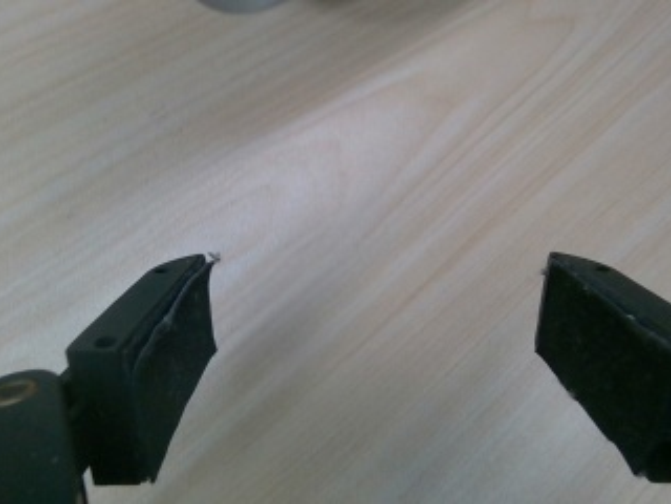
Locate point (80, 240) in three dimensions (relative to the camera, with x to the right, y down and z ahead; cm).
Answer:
(-8.5, -0.4, 14.9)

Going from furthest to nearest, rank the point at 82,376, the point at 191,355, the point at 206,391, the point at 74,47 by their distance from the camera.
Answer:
1. the point at 74,47
2. the point at 206,391
3. the point at 191,355
4. the point at 82,376

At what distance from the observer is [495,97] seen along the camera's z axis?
0.193 meters

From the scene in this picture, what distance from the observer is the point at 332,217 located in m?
0.167

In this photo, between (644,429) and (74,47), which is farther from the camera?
(74,47)

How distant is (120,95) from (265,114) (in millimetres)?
52

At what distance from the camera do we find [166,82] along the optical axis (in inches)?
6.64

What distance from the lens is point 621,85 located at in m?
0.206

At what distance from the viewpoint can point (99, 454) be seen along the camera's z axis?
0.067 meters

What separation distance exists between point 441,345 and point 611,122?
0.421ft

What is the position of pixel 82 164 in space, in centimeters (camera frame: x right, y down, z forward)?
(-8.7, -3.0, 15.6)

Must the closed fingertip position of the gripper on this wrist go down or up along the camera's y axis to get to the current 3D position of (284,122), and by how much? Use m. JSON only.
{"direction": "up", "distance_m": 0.057}

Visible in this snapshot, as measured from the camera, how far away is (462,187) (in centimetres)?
17.9

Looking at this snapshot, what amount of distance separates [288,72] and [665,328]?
153 mm

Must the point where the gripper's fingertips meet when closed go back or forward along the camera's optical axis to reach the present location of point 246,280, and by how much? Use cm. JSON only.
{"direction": "forward", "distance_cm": 4.2}

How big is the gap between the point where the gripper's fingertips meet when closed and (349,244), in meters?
0.053

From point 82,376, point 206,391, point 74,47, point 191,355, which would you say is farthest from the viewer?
point 74,47

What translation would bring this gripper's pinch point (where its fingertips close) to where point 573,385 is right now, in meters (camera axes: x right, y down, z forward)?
(0.038, 0.018, -0.025)

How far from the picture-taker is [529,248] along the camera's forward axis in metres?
0.177

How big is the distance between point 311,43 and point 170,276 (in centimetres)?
13.4

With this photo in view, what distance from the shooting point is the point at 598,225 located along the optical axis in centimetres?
18.5

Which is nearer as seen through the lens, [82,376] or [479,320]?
[82,376]

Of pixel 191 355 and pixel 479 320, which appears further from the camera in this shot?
pixel 479 320

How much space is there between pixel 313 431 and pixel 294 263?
0.056m

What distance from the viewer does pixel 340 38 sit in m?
0.187

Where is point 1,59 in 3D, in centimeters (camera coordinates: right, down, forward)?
(-11.9, -6.8, 15.9)

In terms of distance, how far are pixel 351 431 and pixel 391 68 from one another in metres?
0.141
